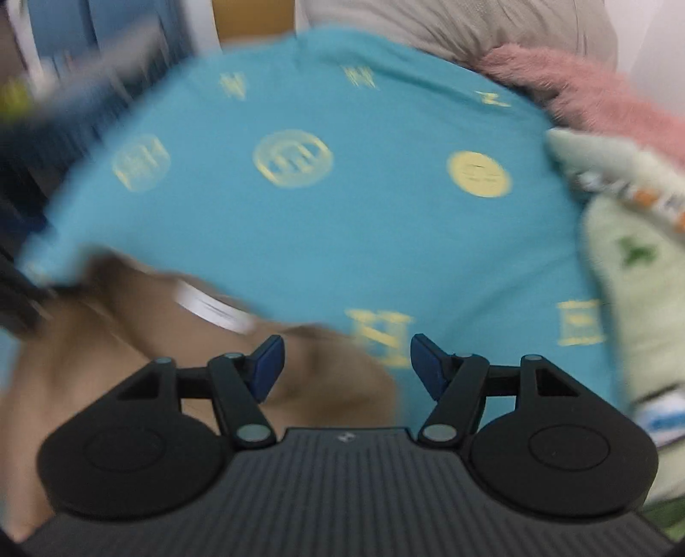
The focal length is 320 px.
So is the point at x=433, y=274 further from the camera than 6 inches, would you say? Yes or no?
Yes.
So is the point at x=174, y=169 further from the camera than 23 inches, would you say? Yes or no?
No.
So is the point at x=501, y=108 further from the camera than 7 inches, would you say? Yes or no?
Yes.
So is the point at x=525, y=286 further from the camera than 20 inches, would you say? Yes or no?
No.
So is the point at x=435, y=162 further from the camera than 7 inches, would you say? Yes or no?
Yes.
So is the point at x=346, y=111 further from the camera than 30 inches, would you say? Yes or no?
No.
